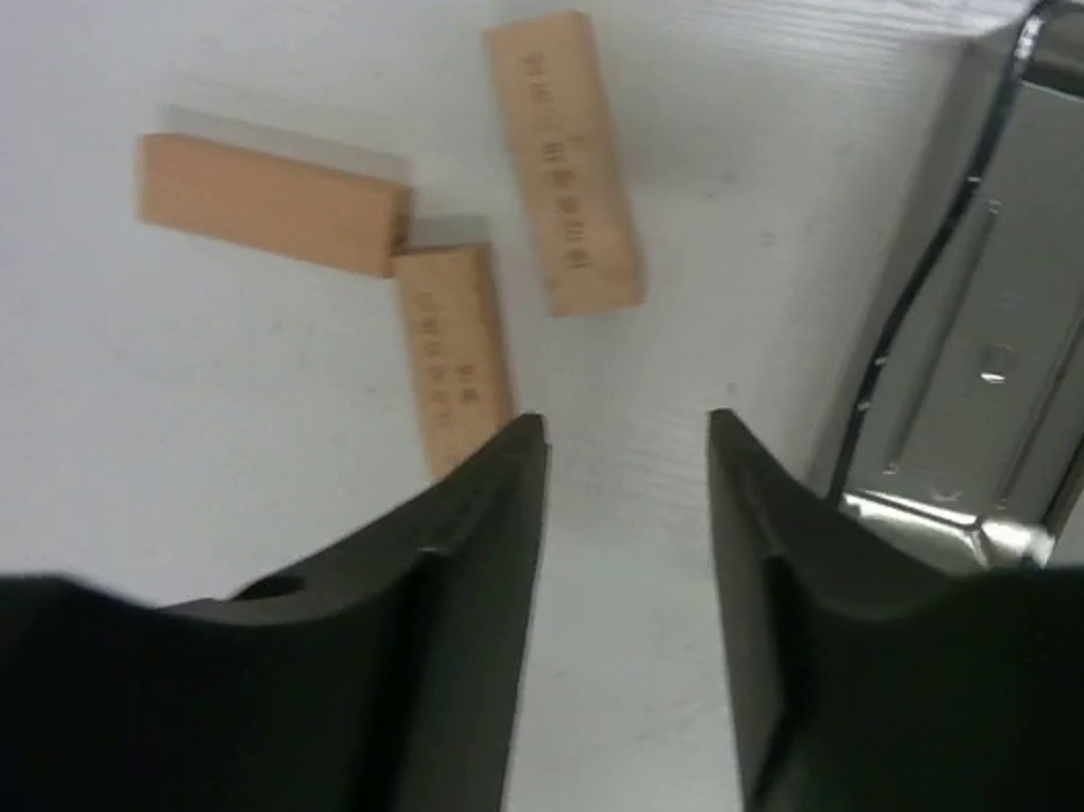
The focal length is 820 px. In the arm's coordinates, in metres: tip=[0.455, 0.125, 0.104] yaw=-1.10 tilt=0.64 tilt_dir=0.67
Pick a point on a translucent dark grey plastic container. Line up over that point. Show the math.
Translucent dark grey plastic container: at (1043, 349)
Spot straight below the gripper: (679, 320)
Error right in the image: about 0.096 m
Error up in the image: about -0.005 m
Image right, in the arm's axes = (cos(yaw), sin(yaw)) = (cos(-1.10), sin(-1.10)) = (0.454, -0.891)
Image up, in the arm's axes = (-sin(yaw), cos(yaw)) = (0.891, 0.454)
Move = error right * image right + error up * image up = 0.096 * (0.454, -0.891) + (-0.005) * (0.891, 0.454) = (0.039, -0.088) m
New position = tip + move = (0.455, 0.125) + (0.039, -0.088) = (0.494, 0.037) m
Distance to move = sqrt(0.039^2 + (-0.088)^2) = 0.096 m
Lined up already (within 0.02 m)? 0.096 >= 0.02, so no
